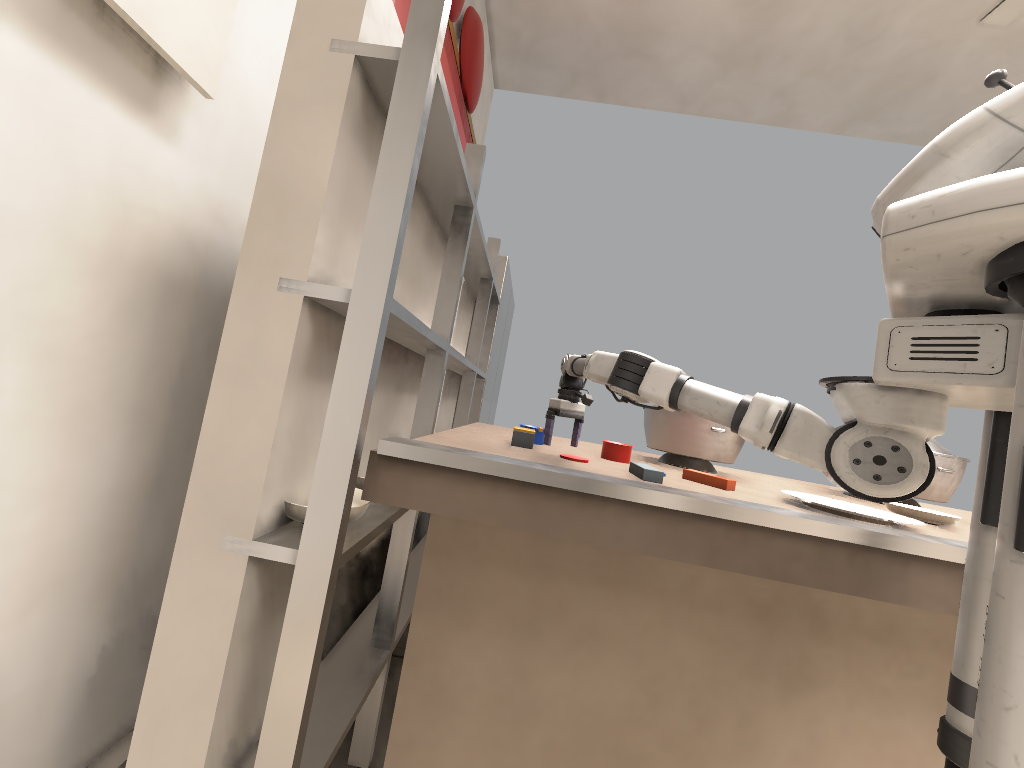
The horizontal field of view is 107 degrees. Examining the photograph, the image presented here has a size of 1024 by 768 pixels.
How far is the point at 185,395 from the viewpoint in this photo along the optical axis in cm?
93.5

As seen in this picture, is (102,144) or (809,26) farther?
(809,26)

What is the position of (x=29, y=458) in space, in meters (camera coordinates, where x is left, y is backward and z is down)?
(0.830, -0.658, 0.128)

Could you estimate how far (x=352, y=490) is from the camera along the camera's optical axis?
649mm

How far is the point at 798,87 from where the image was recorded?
3.05 meters

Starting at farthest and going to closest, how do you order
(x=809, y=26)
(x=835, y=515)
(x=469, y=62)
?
(x=809, y=26) → (x=469, y=62) → (x=835, y=515)

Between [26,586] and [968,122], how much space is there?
1583 mm

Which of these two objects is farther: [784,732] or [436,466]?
[784,732]

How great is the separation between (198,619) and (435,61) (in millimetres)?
1044

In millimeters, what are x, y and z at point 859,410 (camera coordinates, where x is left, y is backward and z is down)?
(-456, -503, 35)

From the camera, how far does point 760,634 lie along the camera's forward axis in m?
0.79

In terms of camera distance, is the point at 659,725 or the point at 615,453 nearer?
the point at 659,725

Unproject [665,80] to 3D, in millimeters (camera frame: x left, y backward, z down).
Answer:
(-1281, -3195, -2534)

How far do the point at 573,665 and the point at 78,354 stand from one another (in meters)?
1.13

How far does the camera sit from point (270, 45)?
3.295 ft

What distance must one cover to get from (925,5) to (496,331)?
3.35 meters

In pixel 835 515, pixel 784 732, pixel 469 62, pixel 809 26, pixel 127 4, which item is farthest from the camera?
pixel 809 26

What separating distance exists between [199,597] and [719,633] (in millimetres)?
978

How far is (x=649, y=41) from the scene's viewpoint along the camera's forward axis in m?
2.90

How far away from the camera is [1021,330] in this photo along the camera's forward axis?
39.6cm

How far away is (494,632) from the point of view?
2.660ft

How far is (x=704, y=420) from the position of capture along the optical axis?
1.42 meters

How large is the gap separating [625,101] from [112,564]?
14.413 feet
